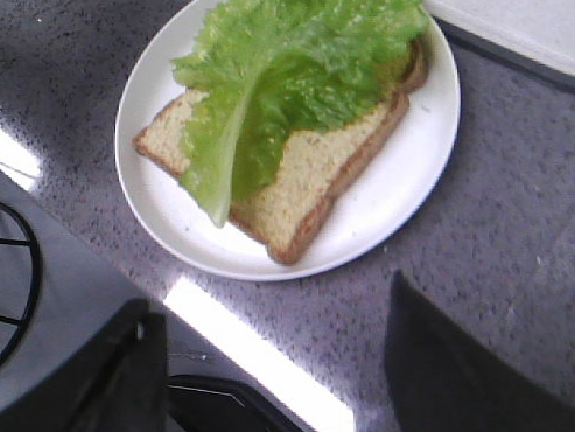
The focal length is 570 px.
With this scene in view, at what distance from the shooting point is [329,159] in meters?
0.28

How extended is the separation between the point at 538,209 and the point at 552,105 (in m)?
0.05

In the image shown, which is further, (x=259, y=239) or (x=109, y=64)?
(x=109, y=64)

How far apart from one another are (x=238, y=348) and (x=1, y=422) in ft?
0.71

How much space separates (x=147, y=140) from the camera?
0.31 metres

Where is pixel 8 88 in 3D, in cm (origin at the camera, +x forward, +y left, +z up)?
(37.4, 18.6, 8.5)

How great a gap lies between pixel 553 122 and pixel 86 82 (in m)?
0.27

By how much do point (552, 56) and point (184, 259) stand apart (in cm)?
20.6

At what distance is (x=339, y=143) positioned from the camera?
282 millimetres

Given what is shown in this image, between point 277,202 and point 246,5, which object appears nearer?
point 277,202

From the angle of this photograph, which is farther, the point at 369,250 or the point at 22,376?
the point at 22,376

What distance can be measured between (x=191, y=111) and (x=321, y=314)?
5.02 inches

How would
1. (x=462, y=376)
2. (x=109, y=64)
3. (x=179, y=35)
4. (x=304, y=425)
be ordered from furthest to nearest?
(x=109, y=64), (x=179, y=35), (x=304, y=425), (x=462, y=376)

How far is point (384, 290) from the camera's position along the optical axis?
0.28m

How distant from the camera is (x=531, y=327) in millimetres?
260

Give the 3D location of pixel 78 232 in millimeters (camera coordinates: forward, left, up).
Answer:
(330, 121, -10)

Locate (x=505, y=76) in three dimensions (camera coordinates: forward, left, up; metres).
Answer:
(0.296, -0.111, 0.071)

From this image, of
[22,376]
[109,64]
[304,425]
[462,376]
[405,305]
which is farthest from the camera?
[22,376]

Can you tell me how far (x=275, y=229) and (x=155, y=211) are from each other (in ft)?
0.24

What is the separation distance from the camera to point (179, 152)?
0.30 metres

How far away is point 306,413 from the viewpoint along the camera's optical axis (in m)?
0.27

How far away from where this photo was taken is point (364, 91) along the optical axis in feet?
0.91

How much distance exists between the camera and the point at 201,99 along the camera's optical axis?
0.30 meters
